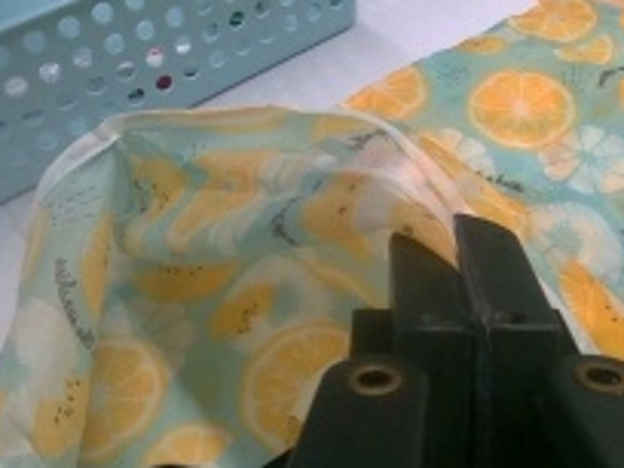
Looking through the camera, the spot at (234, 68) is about 34.7 centimeters away.
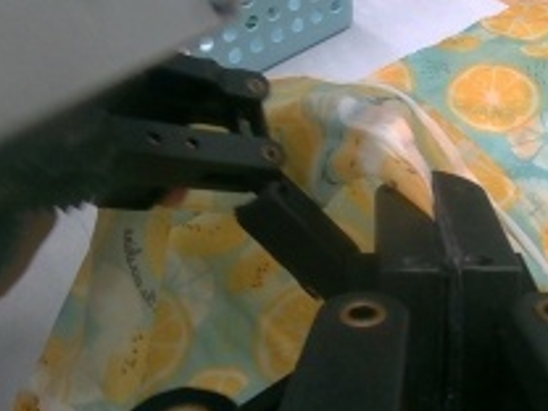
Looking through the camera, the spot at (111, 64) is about 10.2 centimeters away.
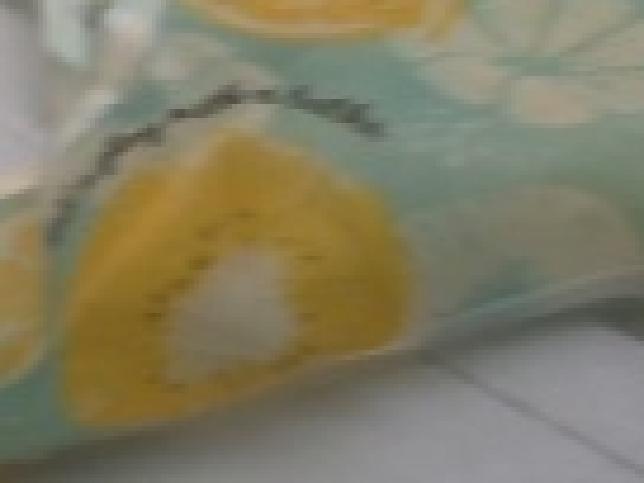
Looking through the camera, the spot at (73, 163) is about 14.1 centimeters away.
